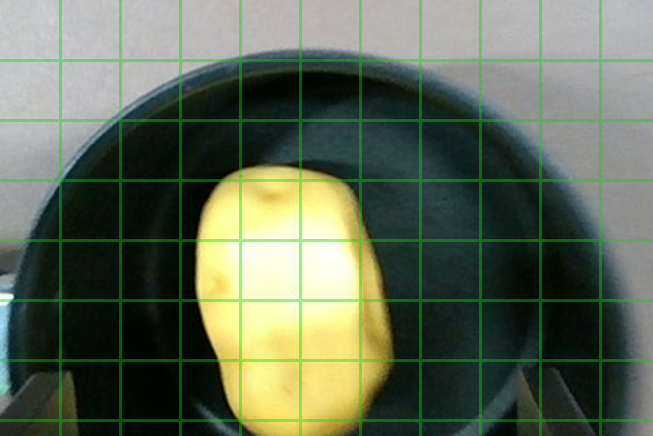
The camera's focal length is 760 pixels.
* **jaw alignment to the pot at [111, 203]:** left by 6.3 cm; up by 2.1 cm
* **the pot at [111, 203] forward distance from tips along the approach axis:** 7.9 cm
